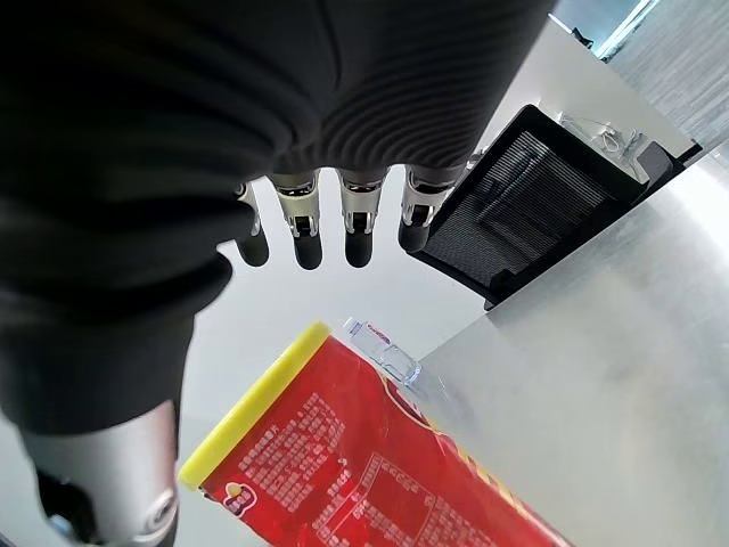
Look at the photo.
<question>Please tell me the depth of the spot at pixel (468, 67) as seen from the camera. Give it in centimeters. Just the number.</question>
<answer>6.4</answer>
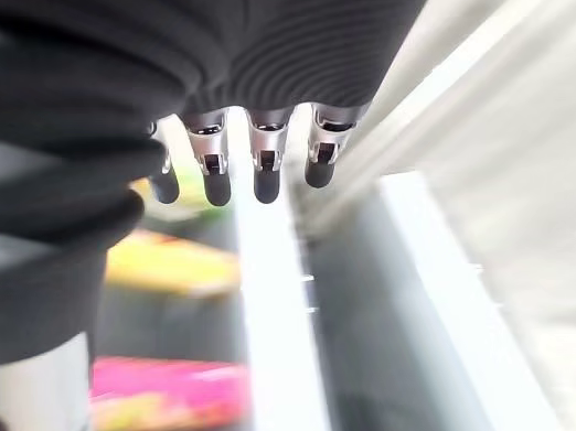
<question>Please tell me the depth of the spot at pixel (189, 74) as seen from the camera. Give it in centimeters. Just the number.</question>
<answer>6.5</answer>
